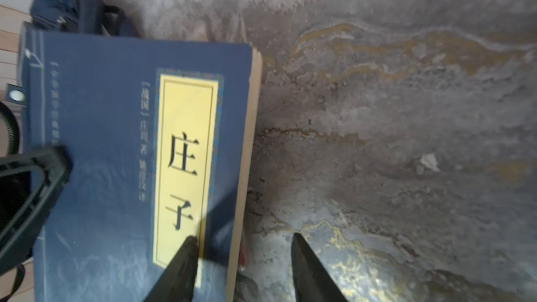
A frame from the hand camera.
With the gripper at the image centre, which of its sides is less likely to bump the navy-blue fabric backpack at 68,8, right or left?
right
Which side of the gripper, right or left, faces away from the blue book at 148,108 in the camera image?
right
